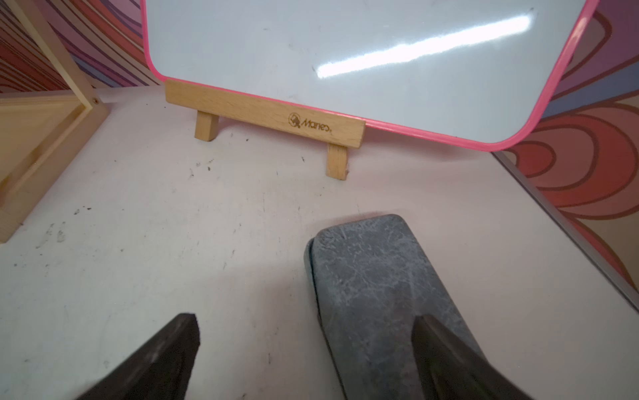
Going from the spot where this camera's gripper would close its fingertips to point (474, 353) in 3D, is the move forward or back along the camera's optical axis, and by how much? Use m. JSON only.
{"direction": "back", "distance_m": 0.031}

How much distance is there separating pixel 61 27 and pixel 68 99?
0.140 m

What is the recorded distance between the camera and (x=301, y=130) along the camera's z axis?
0.607 ft

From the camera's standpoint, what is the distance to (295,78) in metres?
0.193

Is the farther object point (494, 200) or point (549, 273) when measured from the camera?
point (494, 200)

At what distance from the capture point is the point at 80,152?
0.247 meters

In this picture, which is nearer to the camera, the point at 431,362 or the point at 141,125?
the point at 431,362

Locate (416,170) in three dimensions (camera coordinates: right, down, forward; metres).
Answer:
(0.109, -0.028, 0.226)

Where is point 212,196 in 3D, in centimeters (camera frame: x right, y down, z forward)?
(-8.9, -0.3, 20.7)

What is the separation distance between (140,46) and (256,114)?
296 mm

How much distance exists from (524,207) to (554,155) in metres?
0.107

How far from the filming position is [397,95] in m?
0.172

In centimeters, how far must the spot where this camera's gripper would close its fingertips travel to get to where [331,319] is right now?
2.5

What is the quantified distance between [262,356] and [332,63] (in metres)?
0.200

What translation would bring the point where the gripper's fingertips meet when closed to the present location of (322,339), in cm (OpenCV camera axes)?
(0.8, 2.9, 4.2)

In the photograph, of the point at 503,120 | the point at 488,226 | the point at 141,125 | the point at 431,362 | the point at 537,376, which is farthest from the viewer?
the point at 141,125

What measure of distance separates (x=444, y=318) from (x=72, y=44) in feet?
1.781

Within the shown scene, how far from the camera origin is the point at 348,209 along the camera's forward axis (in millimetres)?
197

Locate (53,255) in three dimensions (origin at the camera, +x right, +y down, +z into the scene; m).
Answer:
(-0.196, 0.040, 0.172)

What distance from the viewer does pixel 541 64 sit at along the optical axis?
0.142 meters

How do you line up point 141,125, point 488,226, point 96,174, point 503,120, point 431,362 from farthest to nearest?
point 141,125
point 96,174
point 488,226
point 503,120
point 431,362

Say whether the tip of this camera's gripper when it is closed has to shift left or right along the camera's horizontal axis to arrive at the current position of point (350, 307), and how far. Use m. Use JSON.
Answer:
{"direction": "right", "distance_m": 0.021}

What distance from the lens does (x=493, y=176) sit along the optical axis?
0.221 meters

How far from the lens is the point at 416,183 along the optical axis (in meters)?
0.215

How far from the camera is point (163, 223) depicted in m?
0.190

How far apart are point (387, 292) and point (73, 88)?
0.372m

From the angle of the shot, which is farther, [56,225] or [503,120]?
[56,225]
